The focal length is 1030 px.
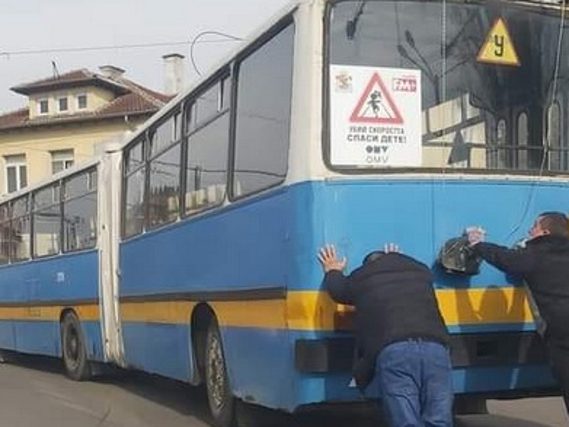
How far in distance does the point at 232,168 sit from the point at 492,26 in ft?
7.77

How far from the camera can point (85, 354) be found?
1436 cm

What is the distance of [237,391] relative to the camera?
333 inches

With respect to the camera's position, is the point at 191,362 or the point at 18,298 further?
the point at 18,298

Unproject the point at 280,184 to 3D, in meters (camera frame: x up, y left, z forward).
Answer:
(0.21, 0.03, 7.35)

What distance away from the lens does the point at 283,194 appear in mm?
7248

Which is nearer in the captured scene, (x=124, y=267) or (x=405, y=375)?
(x=405, y=375)

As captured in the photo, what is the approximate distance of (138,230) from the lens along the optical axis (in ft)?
37.9

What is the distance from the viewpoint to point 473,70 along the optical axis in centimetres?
752

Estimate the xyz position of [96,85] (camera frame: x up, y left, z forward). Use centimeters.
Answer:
(625, 916, 4971)

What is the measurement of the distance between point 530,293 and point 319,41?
7.30 ft

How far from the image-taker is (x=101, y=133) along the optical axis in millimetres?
47926

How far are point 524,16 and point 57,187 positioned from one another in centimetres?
976

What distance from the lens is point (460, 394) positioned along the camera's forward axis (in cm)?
731

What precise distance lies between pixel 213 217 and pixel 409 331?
3.20m

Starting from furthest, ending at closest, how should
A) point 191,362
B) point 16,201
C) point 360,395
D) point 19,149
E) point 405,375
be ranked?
point 19,149 → point 16,201 → point 191,362 → point 360,395 → point 405,375

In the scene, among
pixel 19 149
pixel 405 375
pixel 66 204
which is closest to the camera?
pixel 405 375

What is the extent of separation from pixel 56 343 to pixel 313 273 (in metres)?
9.73

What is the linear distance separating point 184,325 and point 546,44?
4274 millimetres

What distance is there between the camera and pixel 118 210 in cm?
1260

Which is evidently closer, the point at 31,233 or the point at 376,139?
the point at 376,139

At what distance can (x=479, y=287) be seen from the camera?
7264 mm

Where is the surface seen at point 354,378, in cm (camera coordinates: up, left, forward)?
(-102, -43, 644)
